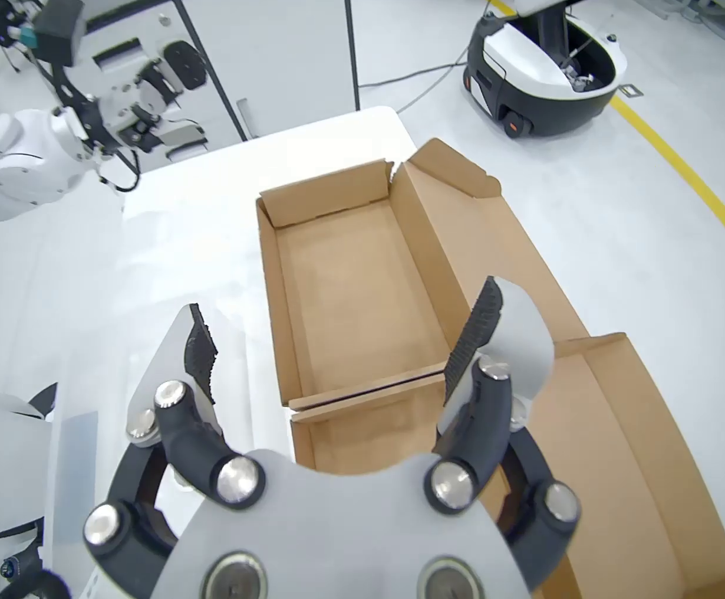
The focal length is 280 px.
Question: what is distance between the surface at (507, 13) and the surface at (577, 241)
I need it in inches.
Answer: The distance is about 80.7 inches.

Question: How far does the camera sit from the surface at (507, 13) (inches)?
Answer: It's 76.3 inches away.

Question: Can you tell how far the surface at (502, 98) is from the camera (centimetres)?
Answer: It's about 130.5 centimetres away.

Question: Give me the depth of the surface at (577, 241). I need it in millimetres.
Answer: It's 1185 millimetres away.

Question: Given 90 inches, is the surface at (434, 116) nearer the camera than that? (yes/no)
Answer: Yes.

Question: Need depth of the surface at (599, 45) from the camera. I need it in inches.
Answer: 46.3 inches, roughly.

